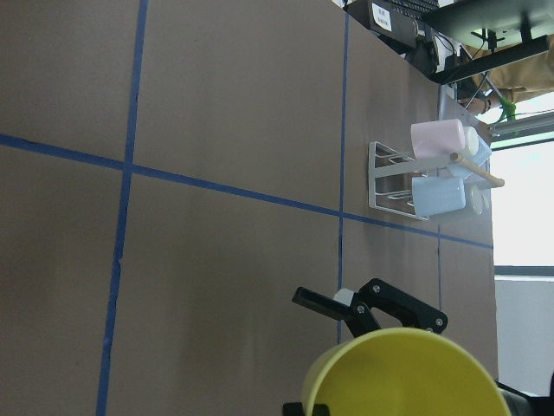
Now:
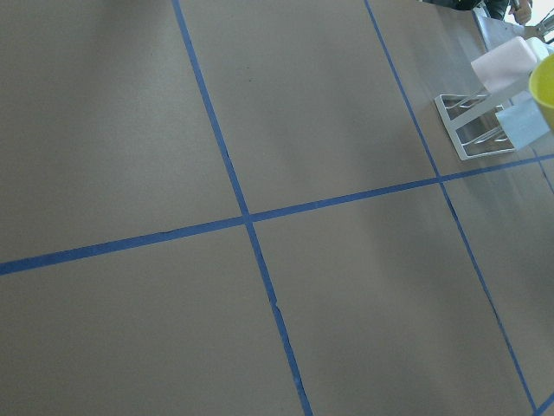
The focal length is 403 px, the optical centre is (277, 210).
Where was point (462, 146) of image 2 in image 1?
[375, 194]
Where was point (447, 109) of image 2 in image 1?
[376, 157]
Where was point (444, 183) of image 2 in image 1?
[344, 219]
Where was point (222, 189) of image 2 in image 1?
[114, 127]
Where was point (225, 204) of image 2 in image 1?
[110, 144]
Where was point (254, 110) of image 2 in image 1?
[186, 69]
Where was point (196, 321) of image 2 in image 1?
[20, 242]
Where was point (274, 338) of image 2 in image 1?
[102, 291]
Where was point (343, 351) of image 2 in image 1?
[170, 330]
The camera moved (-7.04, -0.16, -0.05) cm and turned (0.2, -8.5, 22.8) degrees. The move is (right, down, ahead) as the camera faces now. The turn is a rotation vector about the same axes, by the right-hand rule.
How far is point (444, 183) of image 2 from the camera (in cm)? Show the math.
Same point in image 1: (344, 219)
Lens distortion: small
Corrected for the turn = (344, 219) rotated by (-0.2, 8.5, -22.8) degrees = (404, 181)
Parallax in x = 404 - 444 = -40 px
Pixels from centre = 404 - 277 = 127 px
Depth = (focal length × move right - pixels from centre × move ahead) / parallax = (403 × (-7.04) - 127 × (-0.05)) / (-40) = (-2837.12 - (-6.35)) / (-40) = -2830.77 / (-40) = 70.8 cm
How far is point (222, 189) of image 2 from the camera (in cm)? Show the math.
Same point in image 1: (114, 127)
Lens distortion: small
Corrected for the turn = (114, 127) rotated by (-0.2, 8.5, -22.8) degrees = (161, 187)
Parallax in x = 161 - 222 = -61 px
Pixels from centre = 161 - 277 = -116 px
Depth = (focal length × move right - pixels from centre × move ahead) / parallax = (403 × (-7.04) - (-116) × (-0.05)) / (-61) = (-2837.12 - 5.8) / (-61) = -2842.92 / (-61) = 46.6 cm
